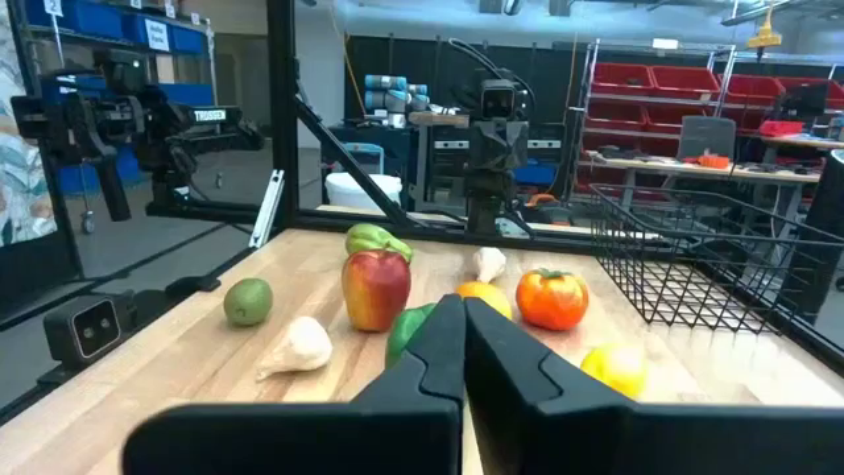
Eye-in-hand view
How far ahead along the tool axis is the tomato @ (x=551, y=292) from the TCP (meters)? Reply in plain English.
Roughly 0.326 m.
Q: lateral offset of the tomato @ (x=551, y=292) from the end effector's fingertips. [meters] Reply in plain English.
0.129 m to the right or so.
